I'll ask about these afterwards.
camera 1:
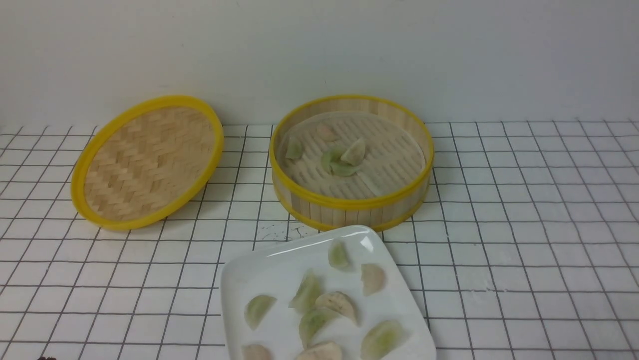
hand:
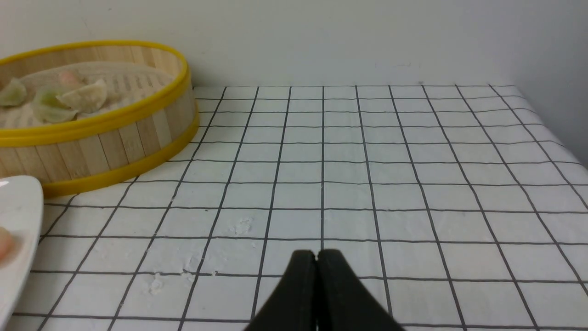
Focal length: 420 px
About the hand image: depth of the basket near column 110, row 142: 392 mm
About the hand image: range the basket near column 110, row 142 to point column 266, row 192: 153 mm
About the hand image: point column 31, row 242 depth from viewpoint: 322 mm
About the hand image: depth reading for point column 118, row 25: 555 mm
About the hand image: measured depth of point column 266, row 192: 395 mm
